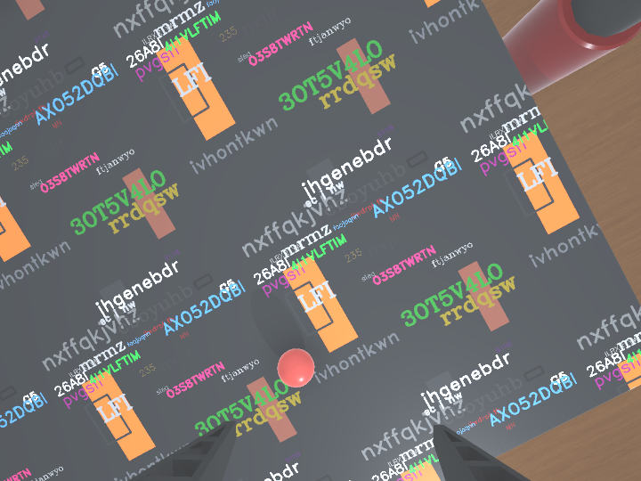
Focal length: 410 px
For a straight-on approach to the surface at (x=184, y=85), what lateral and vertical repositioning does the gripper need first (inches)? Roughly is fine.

6 left; 8 up

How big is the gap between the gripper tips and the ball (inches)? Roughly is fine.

11

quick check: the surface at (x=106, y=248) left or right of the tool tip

left

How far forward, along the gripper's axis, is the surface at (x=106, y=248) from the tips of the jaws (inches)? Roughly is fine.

12

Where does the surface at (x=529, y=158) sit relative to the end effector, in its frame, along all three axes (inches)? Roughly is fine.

8 right; 5 up; 12 forward

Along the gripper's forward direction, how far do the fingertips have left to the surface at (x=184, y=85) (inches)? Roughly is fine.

12

